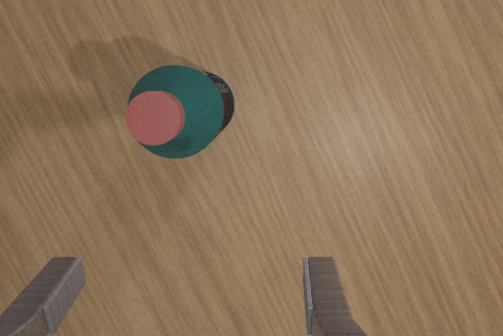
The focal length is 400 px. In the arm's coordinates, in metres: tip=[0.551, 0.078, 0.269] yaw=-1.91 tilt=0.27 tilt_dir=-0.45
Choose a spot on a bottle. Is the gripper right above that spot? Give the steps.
Bottle: at (167, 112)
Spot straight below the gripper: (241, 148)
Offset right in the image ≈ -0.030 m
Offset up in the image ≈ 0.047 m
Image right, in the arm's axes = (cos(yaw), sin(yaw)) = (cos(-1.91), sin(-1.91)) = (-0.333, -0.943)
Image up, in the arm's axes = (-sin(yaw), cos(yaw)) = (0.943, -0.333)
Move = offset right × image right + offset up × image up = -0.030 × (-0.333, -0.943) + 0.047 × (0.943, -0.333) = (0.054, 0.013) m
Target = tip + move = (0.551, 0.078) + (0.054, 0.013) = (0.605, 0.091) m
Distance to move = √(0.054² + 0.013²) = 0.056 m
Lined up (within 0.02 m)? 0.056 ≥ 0.02, so no
